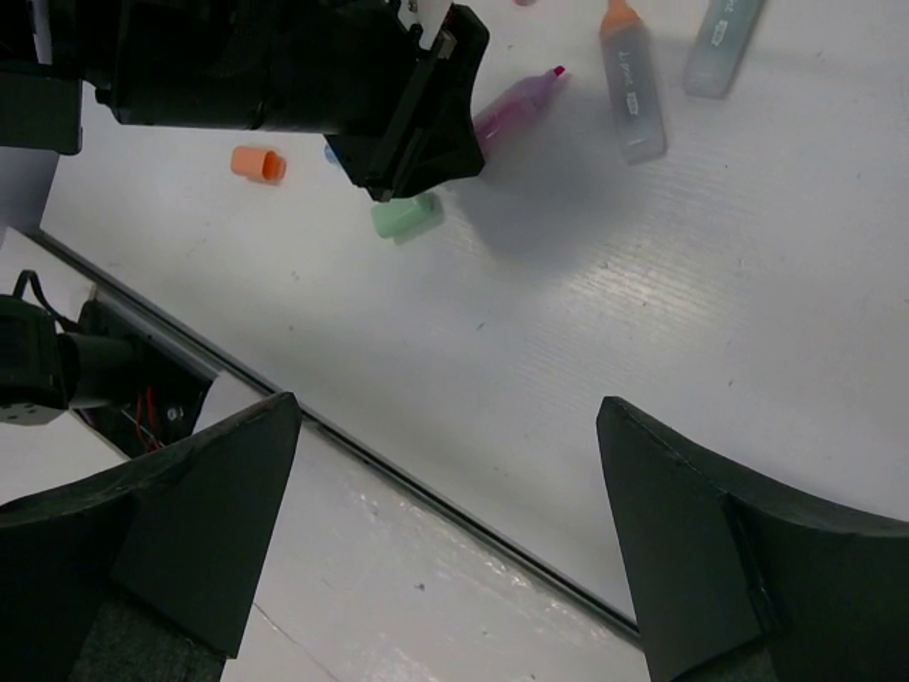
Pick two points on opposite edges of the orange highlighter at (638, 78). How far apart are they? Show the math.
Real span ≈ 2.5 cm
Edge pixels: (608, 84), (655, 76)
Span in the image = sqrt((655 - 608)^2 + (84 - 76)^2) = 48 px
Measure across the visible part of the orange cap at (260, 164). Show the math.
Real span ≈ 4.4 cm
Edge pixels: (231, 159), (284, 168)
Span in the image = sqrt((284 - 231)^2 + (168 - 159)^2) = 54 px
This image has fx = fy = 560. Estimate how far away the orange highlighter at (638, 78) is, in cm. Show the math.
Depth = focal length * real span / span in the image = 560 * 2.5 / 48 = 29.2 cm
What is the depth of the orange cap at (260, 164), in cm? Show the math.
Depth = focal length * real span / span in the image = 560 * 4.4 / 54 = 45.6 cm
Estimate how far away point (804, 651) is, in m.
0.063
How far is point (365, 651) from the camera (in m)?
0.366
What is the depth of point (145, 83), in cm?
18.4
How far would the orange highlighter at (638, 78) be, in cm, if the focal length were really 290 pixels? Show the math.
Depth = focal length * real span / span in the image = 290 * 2.5 / 48 = 15.1 cm
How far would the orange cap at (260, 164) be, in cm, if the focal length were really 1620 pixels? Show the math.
Depth = focal length * real span / span in the image = 1620 * 4.4 / 54 = 132.0 cm
